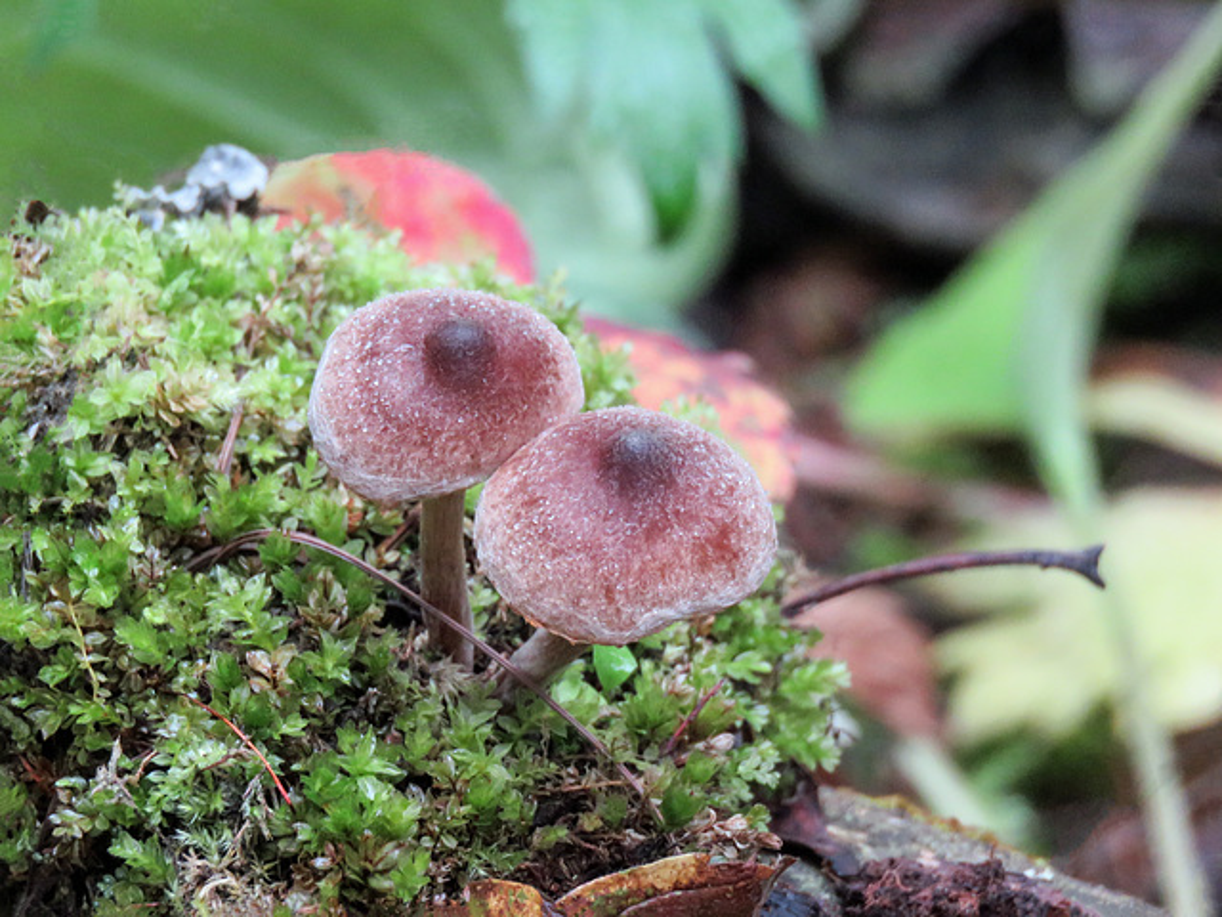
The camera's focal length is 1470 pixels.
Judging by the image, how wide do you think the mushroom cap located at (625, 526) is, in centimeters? 2.0 centimeters
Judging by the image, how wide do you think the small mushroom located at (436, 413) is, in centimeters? 1.9 centimeters
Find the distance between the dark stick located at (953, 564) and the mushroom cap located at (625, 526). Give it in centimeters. 4.0 centimeters
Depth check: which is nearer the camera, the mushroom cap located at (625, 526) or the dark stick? The mushroom cap
